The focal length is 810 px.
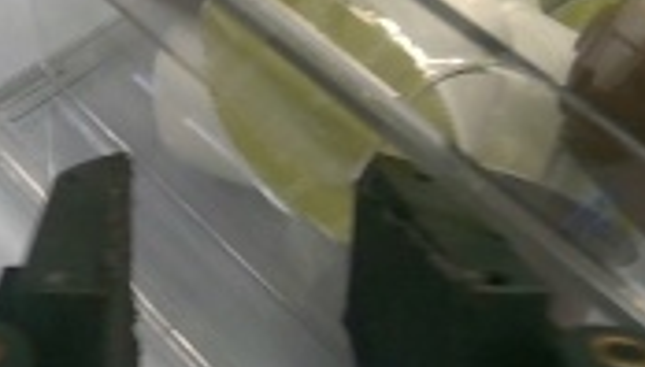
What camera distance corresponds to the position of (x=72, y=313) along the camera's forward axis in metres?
0.070

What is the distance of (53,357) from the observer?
2.74 inches

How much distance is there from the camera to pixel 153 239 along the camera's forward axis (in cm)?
19.2

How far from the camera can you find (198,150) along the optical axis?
0.179 m

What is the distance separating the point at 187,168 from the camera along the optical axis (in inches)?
7.86

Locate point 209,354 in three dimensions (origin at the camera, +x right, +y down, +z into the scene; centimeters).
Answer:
(-2.6, 3.8, 18.0)

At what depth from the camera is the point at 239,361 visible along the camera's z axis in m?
0.180

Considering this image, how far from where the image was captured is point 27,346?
0.067 metres

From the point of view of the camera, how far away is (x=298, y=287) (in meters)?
0.190

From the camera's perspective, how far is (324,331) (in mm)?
187
